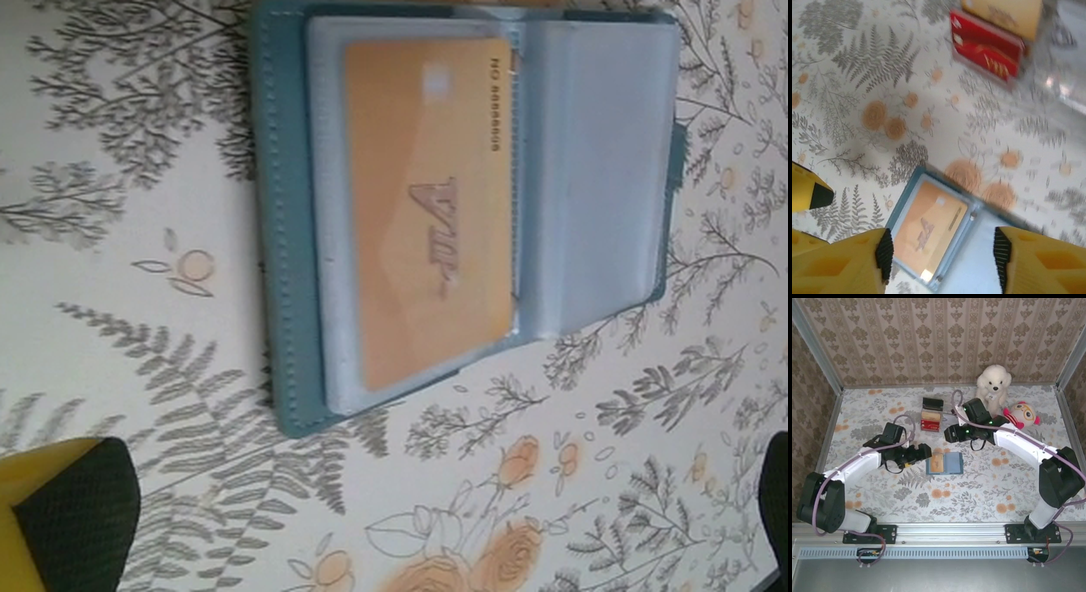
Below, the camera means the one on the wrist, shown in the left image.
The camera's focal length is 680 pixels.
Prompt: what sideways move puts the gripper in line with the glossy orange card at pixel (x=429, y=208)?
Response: Left: 0.3 centimetres

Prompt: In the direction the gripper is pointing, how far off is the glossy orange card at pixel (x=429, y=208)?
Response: 8.8 centimetres

